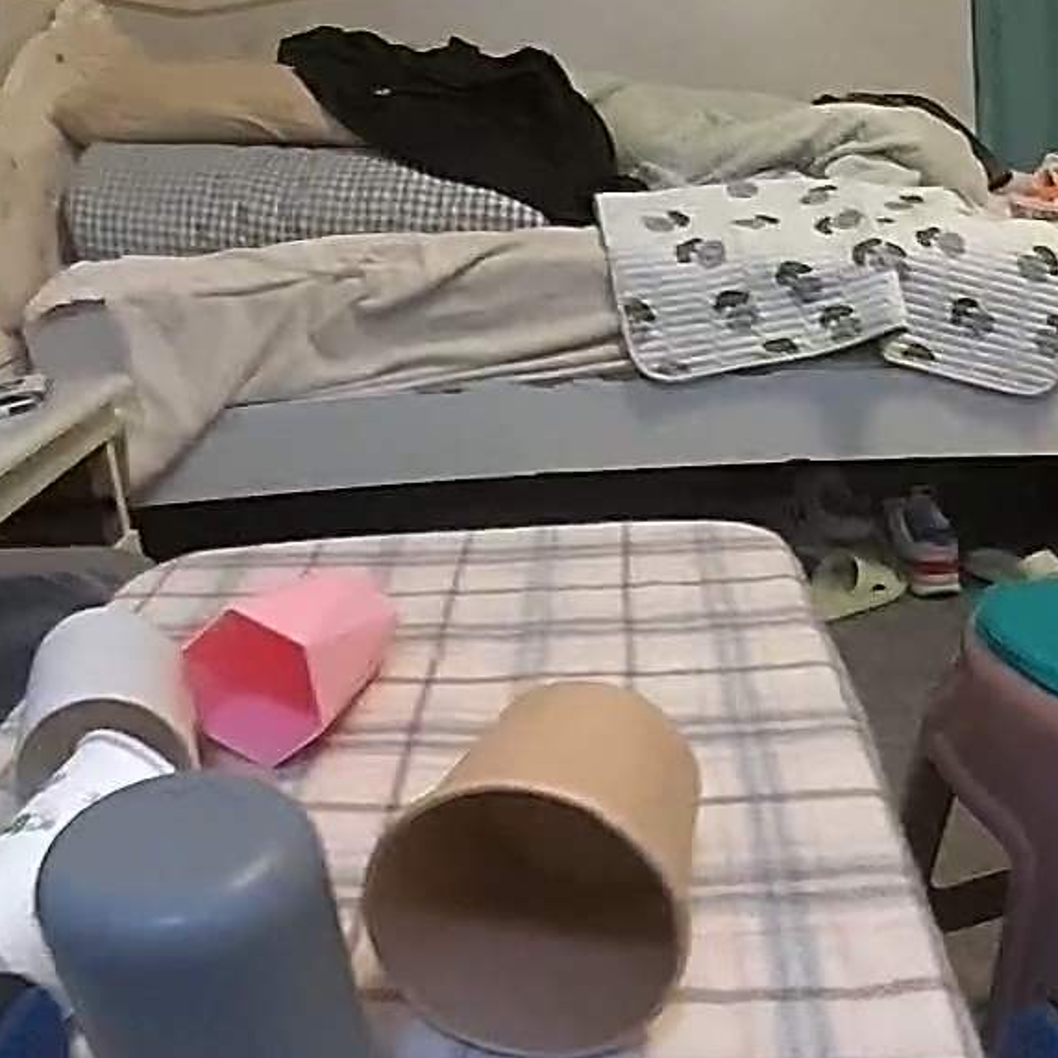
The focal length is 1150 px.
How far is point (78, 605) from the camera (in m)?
0.901
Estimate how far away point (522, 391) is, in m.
1.551
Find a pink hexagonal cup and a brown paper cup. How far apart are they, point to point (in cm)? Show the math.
Pink hexagonal cup: at (287, 677), depth ≈ 44.7 cm
Brown paper cup: at (537, 881), depth ≈ 36.5 cm
Offset across the image ≈ 11.8 cm
Depth offset = 44.7 − 36.5 = 8.2 cm
Distance = √(offset across the image² + depth offset²) = √(11.8² + 8.2²) = 14.4 cm
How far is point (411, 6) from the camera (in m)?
2.611
